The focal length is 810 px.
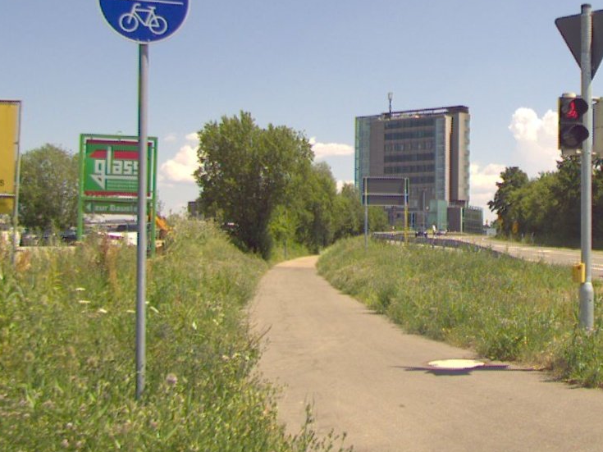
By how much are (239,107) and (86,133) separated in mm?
25845

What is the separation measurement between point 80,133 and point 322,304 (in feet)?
22.5

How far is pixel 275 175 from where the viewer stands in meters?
45.0

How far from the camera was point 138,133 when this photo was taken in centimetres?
1983

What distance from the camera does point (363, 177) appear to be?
128ft

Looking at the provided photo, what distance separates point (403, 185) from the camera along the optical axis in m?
38.9

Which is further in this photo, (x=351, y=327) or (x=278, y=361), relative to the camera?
(x=351, y=327)

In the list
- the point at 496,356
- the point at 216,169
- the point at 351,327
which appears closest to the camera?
the point at 496,356

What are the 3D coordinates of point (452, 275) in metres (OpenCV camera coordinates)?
(2.89, 0.91, 15.32)

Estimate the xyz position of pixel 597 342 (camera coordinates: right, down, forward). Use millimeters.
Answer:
(2997, 1133, 7918)

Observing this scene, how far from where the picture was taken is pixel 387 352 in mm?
10018

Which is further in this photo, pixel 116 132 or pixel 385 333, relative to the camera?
pixel 116 132

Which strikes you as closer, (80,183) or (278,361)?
(278,361)

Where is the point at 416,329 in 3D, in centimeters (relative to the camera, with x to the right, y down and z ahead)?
(184, 157, 1276)

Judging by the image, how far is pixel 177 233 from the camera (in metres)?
25.6

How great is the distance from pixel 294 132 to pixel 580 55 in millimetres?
40460

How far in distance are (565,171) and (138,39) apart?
73.7 meters

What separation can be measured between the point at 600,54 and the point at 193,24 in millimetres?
4848

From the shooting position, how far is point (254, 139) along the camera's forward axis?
152 ft

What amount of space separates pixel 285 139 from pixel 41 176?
1492 inches

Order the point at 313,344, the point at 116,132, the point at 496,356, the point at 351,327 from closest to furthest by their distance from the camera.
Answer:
the point at 496,356 → the point at 313,344 → the point at 351,327 → the point at 116,132

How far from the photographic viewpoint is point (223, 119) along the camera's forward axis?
45.7m

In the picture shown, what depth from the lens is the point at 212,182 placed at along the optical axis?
4737 centimetres
